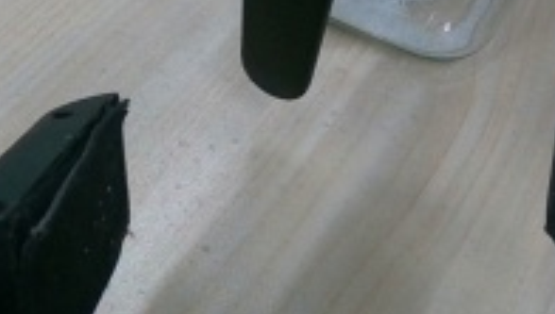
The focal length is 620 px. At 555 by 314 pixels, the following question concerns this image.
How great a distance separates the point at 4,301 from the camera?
0.065 meters

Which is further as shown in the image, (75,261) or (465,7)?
(465,7)

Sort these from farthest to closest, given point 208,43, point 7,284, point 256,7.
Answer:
point 208,43 → point 256,7 → point 7,284

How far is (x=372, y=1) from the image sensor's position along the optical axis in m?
0.142

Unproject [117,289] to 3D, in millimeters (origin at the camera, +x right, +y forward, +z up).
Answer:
(-32, 128, -26)

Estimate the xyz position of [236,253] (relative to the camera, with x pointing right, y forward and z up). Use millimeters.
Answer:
(-9, 132, -20)

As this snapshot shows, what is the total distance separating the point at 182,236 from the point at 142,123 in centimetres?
3.0

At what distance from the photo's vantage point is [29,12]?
0.158 metres

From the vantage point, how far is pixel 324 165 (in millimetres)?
142

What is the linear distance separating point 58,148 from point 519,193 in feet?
0.343

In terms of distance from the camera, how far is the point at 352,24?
15.3 cm

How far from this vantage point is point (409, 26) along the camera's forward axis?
14.3cm

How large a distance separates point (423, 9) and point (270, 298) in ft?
0.236

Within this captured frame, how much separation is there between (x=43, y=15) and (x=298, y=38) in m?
0.081

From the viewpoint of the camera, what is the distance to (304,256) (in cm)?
13.2

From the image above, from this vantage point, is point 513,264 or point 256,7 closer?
point 256,7

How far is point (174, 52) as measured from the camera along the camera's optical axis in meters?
0.154

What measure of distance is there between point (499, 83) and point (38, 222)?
0.121 m

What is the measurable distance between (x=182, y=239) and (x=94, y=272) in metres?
0.048

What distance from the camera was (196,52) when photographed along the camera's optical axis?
15.4 centimetres

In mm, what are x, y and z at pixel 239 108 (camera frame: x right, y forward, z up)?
(-9, 148, 12)

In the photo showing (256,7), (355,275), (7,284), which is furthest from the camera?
(355,275)

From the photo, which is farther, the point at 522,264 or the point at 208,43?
the point at 208,43
